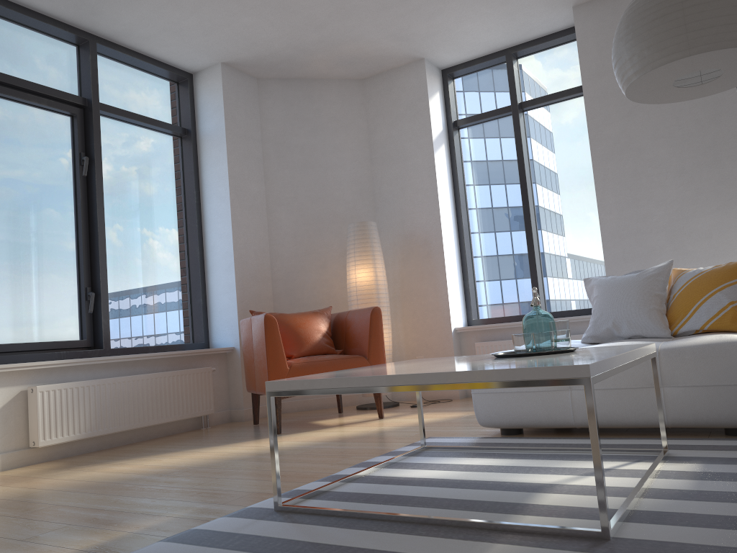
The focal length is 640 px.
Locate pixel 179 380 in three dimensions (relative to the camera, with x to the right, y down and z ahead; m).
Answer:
(-1.38, 0.76, 4.66)

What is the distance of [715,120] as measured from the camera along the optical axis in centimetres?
443

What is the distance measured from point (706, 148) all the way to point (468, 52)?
2180 millimetres

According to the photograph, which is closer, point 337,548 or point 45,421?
point 337,548

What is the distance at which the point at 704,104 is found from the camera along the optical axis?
4466mm

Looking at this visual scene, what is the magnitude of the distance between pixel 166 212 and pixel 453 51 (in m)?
2.82

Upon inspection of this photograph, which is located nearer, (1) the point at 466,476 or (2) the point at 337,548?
(2) the point at 337,548

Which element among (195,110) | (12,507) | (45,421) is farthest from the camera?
(195,110)

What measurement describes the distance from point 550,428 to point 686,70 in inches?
68.6

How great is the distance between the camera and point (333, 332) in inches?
197

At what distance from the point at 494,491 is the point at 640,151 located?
3.40 m

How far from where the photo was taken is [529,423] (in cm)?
319

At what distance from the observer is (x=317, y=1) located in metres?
4.57

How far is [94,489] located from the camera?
2.85 m

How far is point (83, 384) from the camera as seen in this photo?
4.01m

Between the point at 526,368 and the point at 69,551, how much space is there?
147 centimetres

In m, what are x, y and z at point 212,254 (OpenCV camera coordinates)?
(-1.31, -0.18, 5.37)

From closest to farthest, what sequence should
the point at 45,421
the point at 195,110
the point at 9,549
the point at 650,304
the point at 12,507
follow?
1. the point at 9,549
2. the point at 12,507
3. the point at 650,304
4. the point at 45,421
5. the point at 195,110

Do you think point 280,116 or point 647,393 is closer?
point 647,393

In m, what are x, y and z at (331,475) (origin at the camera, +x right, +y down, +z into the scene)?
(-0.15, 0.83, 2.67)

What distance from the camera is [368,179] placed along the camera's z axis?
5905 mm

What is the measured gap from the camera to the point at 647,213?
4638mm

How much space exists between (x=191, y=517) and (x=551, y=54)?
484cm
